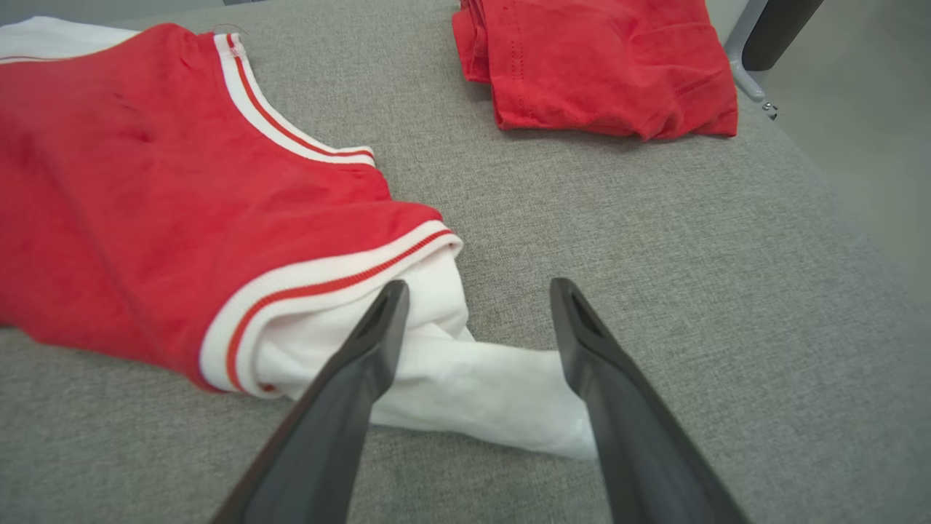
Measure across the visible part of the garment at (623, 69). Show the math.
Physical size ≈ 14.8 cm
Opposite edges: (462, 69), (729, 69)
Size in pixels = 729 − 462 = 267 px
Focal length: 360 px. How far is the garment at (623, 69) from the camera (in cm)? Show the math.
Depth = focal length × physical size ÷ size in pixels = 360 × 14.8 ÷ 267 = 20.0 cm
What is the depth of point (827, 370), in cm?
13.9
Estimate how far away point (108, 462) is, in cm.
11.2
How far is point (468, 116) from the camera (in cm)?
20.0
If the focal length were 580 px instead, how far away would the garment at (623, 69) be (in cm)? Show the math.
Depth = focal length × physical size ÷ size in pixels = 580 × 14.8 ÷ 267 = 32.1 cm
